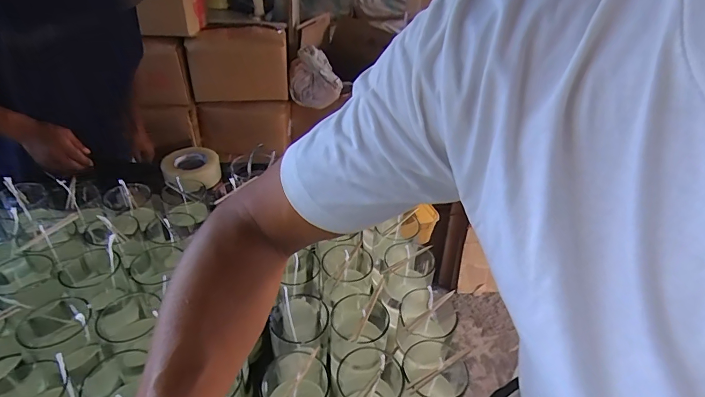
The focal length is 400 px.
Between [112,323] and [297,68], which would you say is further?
[297,68]

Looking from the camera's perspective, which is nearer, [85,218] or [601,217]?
[601,217]

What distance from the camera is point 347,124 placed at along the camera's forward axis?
289 millimetres

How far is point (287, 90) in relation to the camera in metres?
1.600

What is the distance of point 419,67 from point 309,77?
140.2 cm

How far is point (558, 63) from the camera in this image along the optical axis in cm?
19.4

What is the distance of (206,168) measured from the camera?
0.991 m

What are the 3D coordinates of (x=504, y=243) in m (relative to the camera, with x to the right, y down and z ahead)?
(0.090, 0.027, 0.237)

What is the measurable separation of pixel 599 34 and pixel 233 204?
11.14 inches

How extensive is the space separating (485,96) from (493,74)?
0.012 m

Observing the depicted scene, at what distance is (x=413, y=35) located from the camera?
24.7 cm

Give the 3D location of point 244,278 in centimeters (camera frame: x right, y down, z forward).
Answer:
(-8.8, 6.6, 32.7)

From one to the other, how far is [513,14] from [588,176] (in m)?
0.090

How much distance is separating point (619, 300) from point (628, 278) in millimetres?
12

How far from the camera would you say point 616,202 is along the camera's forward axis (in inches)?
7.71

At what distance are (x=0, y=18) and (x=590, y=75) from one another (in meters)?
1.184

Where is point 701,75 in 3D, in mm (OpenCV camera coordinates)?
(134, -47, 152)

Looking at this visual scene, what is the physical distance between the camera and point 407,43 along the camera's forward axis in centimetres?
24.8

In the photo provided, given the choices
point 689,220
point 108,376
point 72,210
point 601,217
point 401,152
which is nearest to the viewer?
point 689,220

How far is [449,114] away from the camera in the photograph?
225mm

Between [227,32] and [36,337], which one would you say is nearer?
[36,337]

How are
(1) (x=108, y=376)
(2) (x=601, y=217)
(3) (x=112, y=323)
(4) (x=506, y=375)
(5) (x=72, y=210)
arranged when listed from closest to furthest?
(2) (x=601, y=217), (1) (x=108, y=376), (3) (x=112, y=323), (5) (x=72, y=210), (4) (x=506, y=375)

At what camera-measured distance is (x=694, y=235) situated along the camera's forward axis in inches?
6.63
